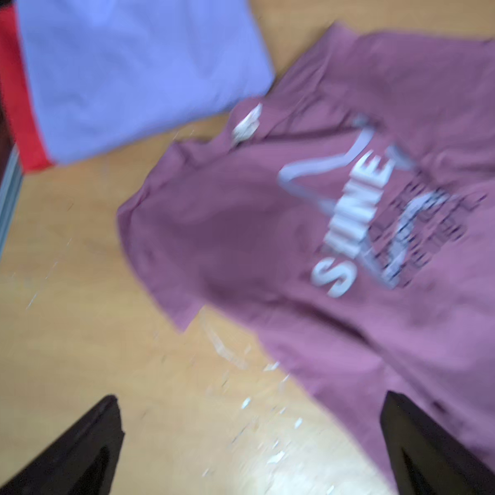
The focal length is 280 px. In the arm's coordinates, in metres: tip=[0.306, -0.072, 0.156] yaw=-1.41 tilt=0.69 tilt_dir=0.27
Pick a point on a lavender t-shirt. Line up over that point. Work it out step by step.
Lavender t-shirt: pixel (413, 238)
Spot straight below the gripper: (261, 351)
Gap right in the image ≈ 0.133 m
Gap up in the image ≈ 0.089 m
Image right, in the arm's axes = (cos(yaw), sin(yaw)) = (cos(-1.41), sin(-1.41)) = (0.160, -0.987)
Image up, in the arm's axes = (-sin(yaw), cos(yaw)) = (0.987, 0.160)
Move = gap right · image right + gap up · image up = 0.133 · (0.160, -0.987) + 0.089 · (0.987, 0.160) = (0.109, -0.117) m
New position = tip + move = (0.306, -0.072) + (0.109, -0.117) = (0.415, -0.189) m
Length of the move = √(0.109² + (-0.117)²) = 0.160 m
Lined up already (within 0.02 m)? 0.160 ≥ 0.02, so no
